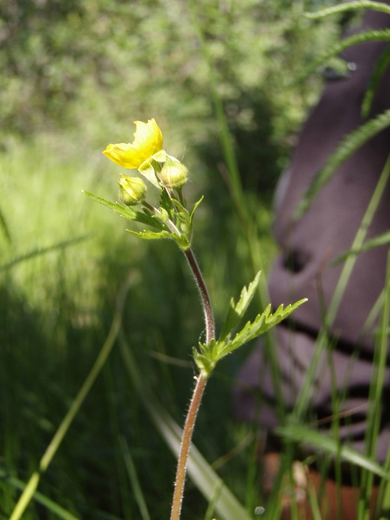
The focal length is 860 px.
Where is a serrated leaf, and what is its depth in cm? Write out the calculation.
Pixel: (240, 337)
Edges: (197, 364), (306, 298)
Span in pixels = √((306 − 197)² + (364 − 298)²) = 127 px
Actual span ≈ 3.4 cm
Depth = focal length × actual span ÷ span in pixels = 860 × 3.4 ÷ 127 = 23.0 cm
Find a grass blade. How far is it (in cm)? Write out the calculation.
Pixel: (73, 408)
Edges: (16, 518), (128, 279)
Span in pixels = √((128 − 16)² + (518 − 279)²) = 264 px
Actual span ≈ 9.9 cm
Depth = focal length × actual span ÷ span in pixels = 860 × 9.9 ÷ 264 = 32.2 cm
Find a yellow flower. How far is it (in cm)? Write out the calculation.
Pixel: (137, 146)
Edges: (114, 162), (160, 130)
Span in pixels = √((160 − 114)² + (162 − 130)²) = 56 px
Actual span ≈ 1.4 cm
Depth = focal length × actual span ÷ span in pixels = 860 × 1.4 ÷ 56 = 21.5 cm
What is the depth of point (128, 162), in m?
0.221
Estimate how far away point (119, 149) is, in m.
0.219
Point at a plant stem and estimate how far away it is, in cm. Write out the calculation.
Pixel: (195, 394)
Edges: (178, 518), (190, 248)
Span in pixels = √((190 − 178)² + (518 − 248)²) = 270 px
Actual span ≈ 7.2 cm
Depth = focal length × actual span ÷ span in pixels = 860 × 7.2 ÷ 270 = 22.9 cm
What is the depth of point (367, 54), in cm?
44.0
